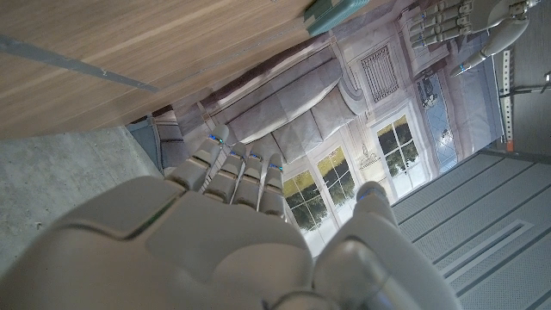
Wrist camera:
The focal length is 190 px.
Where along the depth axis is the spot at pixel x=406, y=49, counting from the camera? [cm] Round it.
The depth is 89 cm.
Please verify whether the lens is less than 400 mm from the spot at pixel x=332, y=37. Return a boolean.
false
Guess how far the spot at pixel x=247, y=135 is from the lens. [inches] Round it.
31 in from the camera.
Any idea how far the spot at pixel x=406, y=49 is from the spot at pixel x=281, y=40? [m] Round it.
Just about 0.68 m.
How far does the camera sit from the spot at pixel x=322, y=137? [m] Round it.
I'd say 0.85 m.
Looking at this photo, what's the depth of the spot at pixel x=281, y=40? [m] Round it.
That's 0.58 m.
